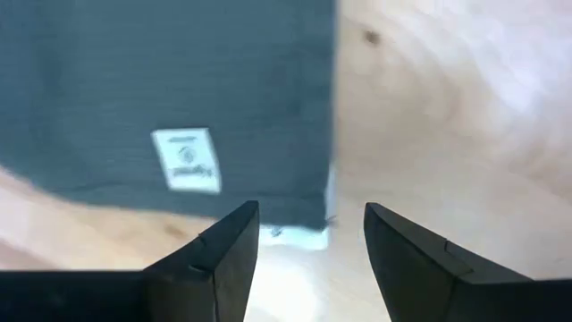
Depth of the white tag from the viewer (metres)? Reply in plain English. Don't guess: give unknown if it isn't shown.
Answer:
It's about 0.131 m away.
Judge whether the surface at [34, 15] lies more than 0.2 m away from the camera.
Answer:
No
